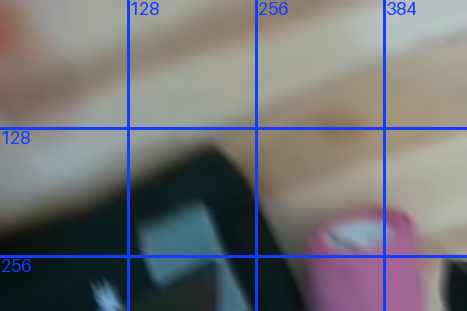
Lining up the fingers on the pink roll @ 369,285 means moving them 2.0cm right and 3.9cm down.
